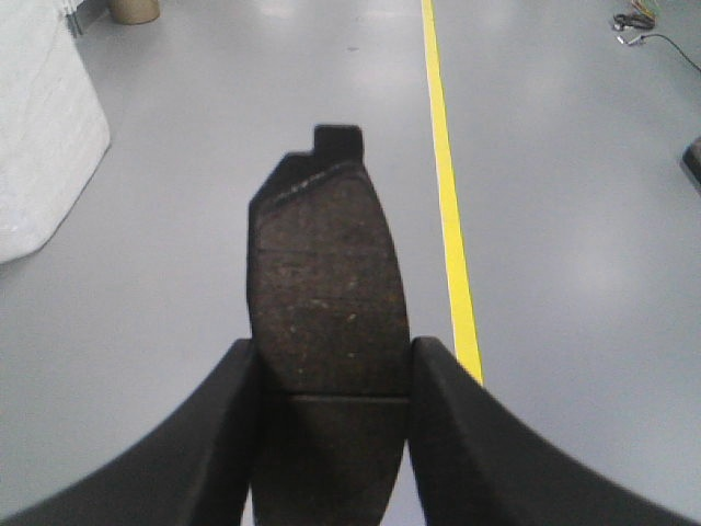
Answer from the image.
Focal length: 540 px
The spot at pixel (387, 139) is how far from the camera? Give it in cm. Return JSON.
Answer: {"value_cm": 190.0}
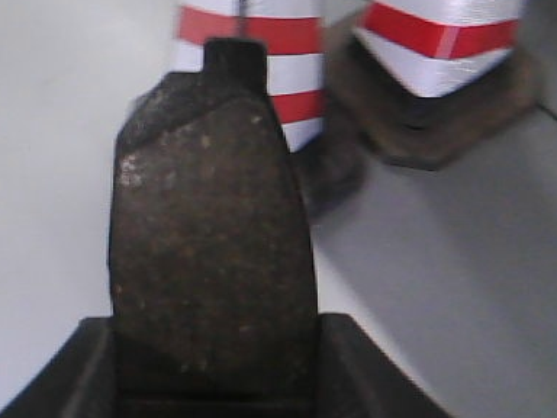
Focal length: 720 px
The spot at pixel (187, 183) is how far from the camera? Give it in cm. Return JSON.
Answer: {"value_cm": 15.2}
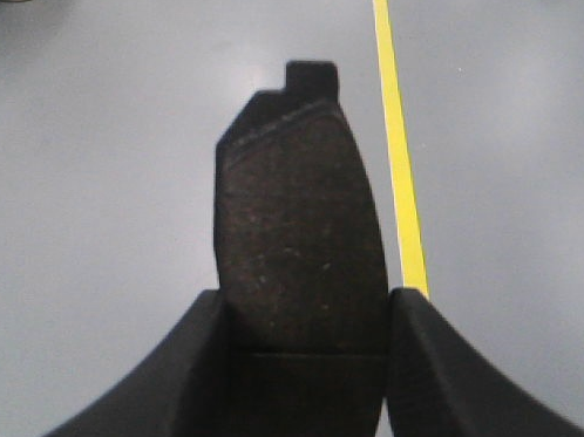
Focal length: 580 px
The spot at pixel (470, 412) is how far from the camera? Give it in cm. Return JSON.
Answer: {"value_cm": 8.3}
